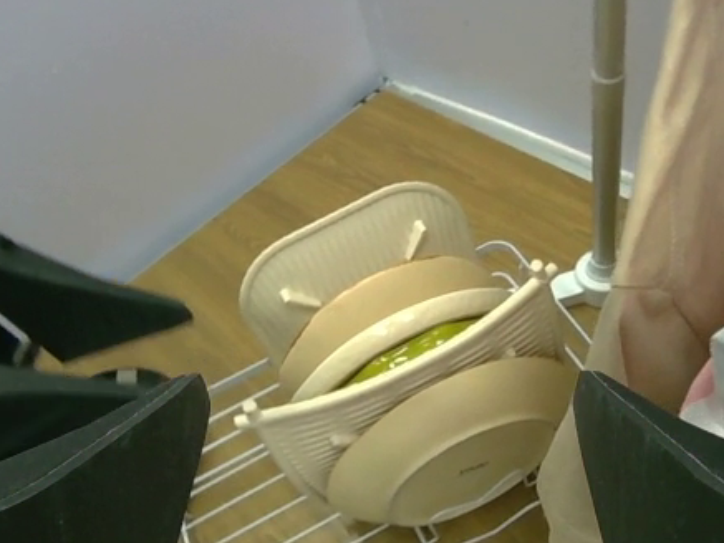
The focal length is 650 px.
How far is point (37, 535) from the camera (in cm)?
8.3
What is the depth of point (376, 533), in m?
0.563
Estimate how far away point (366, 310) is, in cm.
47.5
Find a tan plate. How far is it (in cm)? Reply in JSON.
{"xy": [406, 285], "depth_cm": 47.8}
